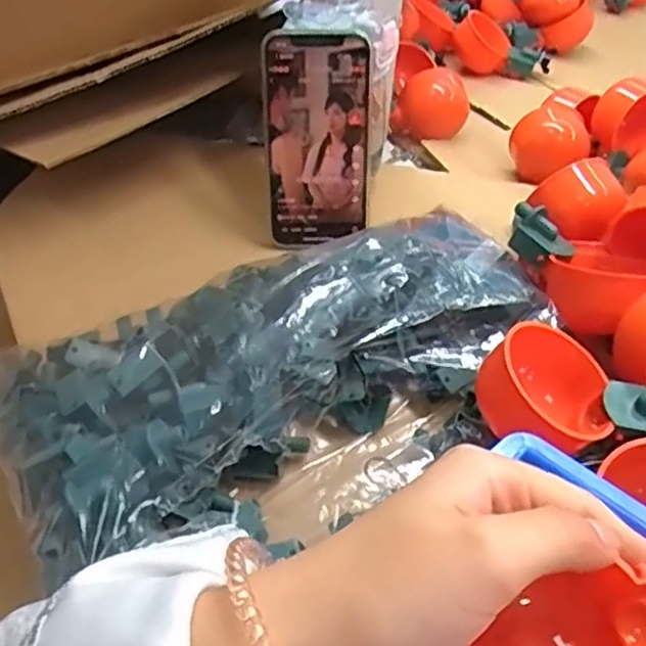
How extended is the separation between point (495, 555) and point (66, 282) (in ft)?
1.61

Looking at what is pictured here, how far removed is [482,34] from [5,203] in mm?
509

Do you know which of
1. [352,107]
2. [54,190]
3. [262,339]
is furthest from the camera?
[54,190]

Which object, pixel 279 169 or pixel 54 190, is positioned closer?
pixel 279 169

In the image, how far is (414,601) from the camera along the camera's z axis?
6.93 inches

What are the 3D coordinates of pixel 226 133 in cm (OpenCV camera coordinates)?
(-8.5, -16.8, 60.7)

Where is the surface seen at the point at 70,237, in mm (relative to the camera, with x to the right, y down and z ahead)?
(-208, -70, 565)

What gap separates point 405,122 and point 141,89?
0.26 m

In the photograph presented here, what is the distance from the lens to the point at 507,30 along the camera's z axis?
0.78 m

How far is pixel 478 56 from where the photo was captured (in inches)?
29.08

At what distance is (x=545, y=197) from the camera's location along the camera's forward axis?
0.44 metres

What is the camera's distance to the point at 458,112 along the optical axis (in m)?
0.64

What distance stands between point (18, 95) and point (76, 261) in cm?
14.2

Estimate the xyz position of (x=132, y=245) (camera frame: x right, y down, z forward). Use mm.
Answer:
(-166, -67, 597)

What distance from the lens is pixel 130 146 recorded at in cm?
56.4

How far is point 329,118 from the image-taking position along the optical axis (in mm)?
472

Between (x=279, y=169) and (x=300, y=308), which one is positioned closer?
(x=300, y=308)

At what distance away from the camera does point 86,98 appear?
1.609 feet

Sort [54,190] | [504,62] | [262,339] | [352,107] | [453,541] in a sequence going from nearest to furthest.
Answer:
[453,541], [262,339], [352,107], [54,190], [504,62]

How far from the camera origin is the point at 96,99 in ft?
1.62

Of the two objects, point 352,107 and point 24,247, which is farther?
point 24,247

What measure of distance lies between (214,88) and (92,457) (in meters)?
0.32

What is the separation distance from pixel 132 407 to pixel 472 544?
0.730ft
